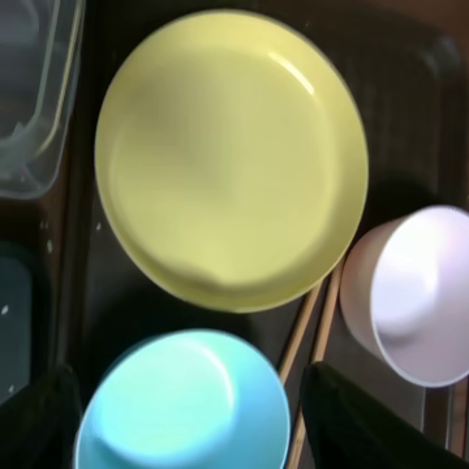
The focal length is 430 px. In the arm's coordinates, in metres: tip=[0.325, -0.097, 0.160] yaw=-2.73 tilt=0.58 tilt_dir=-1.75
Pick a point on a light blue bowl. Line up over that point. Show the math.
Light blue bowl: pixel (188, 411)
Spot straight below the gripper: (89, 297)
Error right in the image ≈ 0.062 m
Error up in the image ≈ -0.075 m
Image right, in the arm's axes = (cos(yaw), sin(yaw)) = (cos(-2.73), sin(-2.73)) = (-0.916, -0.400)
Image up, in the arm's axes = (-sin(yaw), cos(yaw)) = (0.400, -0.916)
Move = error right * image right + error up * image up = 0.062 * (-0.916, -0.400) + (-0.075) * (0.400, -0.916) = (-0.087, 0.044) m
Target = tip + move = (0.325, -0.097) + (-0.087, 0.044) = (0.238, -0.053) m
Distance to move = sqrt((-0.087)^2 + 0.044^2) = 0.097 m
Lined up before the move (within 0.02 m)? 0.097 >= 0.02, so no
